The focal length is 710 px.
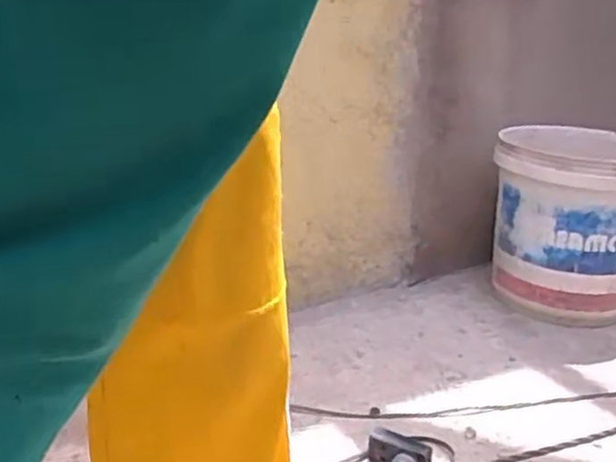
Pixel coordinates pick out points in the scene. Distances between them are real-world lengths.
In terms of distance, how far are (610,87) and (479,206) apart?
1.831 ft

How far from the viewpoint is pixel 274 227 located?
454 mm

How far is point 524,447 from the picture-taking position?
959mm

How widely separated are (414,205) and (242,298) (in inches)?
40.07

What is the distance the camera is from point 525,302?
1350 millimetres

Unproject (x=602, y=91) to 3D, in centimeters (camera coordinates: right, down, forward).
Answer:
(72.7, -34.7, 176.1)

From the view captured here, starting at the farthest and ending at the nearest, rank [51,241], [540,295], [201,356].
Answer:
[540,295], [201,356], [51,241]

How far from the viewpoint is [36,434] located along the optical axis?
24.4 centimetres

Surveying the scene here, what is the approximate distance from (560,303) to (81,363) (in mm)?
1171

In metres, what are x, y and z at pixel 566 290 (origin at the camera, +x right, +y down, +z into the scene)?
(0.461, 0.107, 1.279)

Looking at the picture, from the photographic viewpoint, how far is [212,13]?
0.657ft

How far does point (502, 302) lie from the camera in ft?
4.608

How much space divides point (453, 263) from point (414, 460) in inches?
26.55

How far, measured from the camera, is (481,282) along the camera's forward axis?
1460 millimetres

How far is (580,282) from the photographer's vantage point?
4.188 feet

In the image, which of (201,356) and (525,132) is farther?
(525,132)

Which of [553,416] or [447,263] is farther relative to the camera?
[447,263]

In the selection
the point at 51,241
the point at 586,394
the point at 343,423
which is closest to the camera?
the point at 51,241

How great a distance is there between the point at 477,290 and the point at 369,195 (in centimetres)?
31.4

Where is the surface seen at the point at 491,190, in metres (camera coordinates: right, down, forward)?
(0.373, -0.083, 1.456)

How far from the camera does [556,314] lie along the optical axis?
4.234ft

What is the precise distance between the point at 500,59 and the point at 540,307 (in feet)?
1.627

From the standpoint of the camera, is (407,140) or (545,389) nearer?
(545,389)
